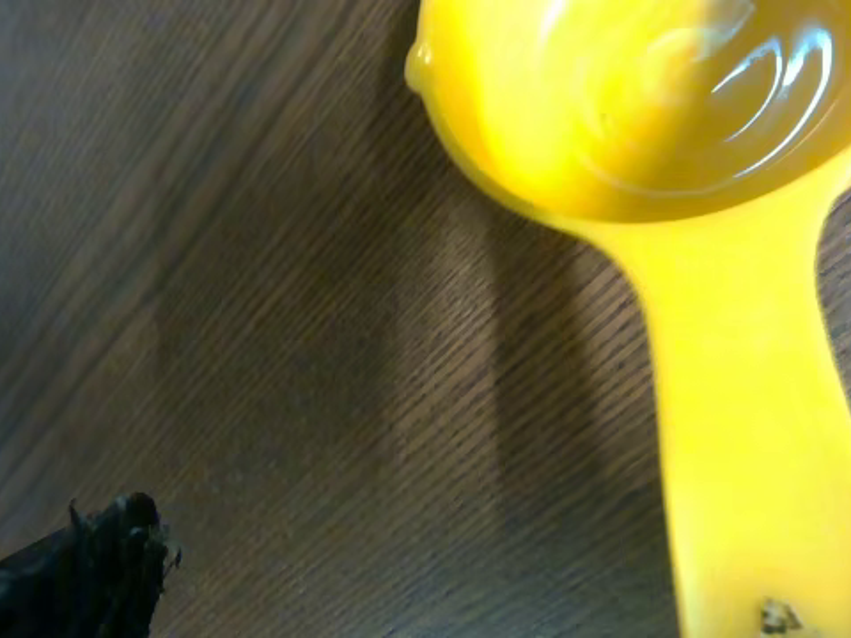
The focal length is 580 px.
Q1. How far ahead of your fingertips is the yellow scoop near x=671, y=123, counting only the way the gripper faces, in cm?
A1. 2.8 centimeters.

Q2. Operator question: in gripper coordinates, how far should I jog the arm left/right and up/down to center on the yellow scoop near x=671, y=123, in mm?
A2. 38 millimeters right, 61 millimeters up.

